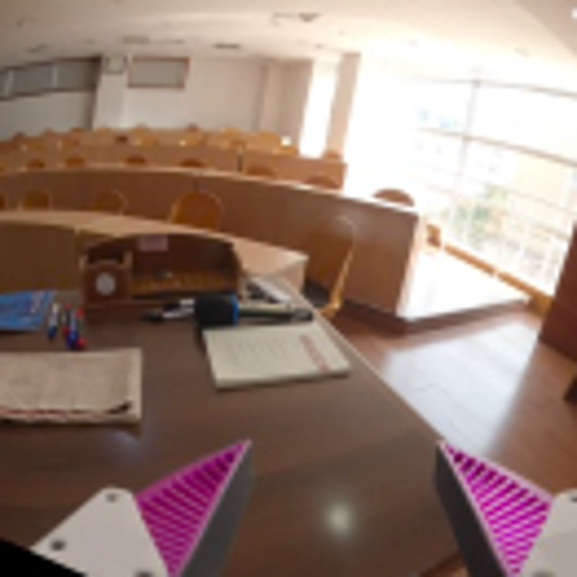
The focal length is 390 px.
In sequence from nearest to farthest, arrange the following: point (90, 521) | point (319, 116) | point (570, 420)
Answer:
point (90, 521)
point (570, 420)
point (319, 116)

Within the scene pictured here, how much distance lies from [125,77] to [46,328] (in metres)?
7.05

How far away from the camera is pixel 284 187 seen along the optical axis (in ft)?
9.47

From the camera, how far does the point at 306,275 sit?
8.433 feet

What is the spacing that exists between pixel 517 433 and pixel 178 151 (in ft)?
13.14

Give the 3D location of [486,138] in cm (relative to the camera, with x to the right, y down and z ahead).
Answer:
(242.1, -193.6, 413.6)

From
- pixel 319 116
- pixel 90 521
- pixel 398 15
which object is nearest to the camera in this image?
pixel 90 521

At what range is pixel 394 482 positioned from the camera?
466 mm

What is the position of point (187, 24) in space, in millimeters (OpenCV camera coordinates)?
(-1363, -3166, 3711)

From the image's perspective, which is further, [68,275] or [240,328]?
[68,275]

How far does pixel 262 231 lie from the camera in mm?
3069

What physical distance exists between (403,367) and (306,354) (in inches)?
76.83

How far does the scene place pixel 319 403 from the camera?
24.50 inches

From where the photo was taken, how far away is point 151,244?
36.56 inches

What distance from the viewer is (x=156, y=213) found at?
10.323ft

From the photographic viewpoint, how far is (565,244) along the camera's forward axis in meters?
3.43

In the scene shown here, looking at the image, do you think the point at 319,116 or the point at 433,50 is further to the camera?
the point at 319,116

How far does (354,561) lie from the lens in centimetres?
35.1

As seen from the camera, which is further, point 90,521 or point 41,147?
point 41,147

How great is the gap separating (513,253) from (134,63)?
7.11m

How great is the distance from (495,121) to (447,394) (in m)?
3.63

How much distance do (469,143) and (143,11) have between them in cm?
427.5

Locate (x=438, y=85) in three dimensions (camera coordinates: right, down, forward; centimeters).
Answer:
(201.8, -293.6, 465.6)
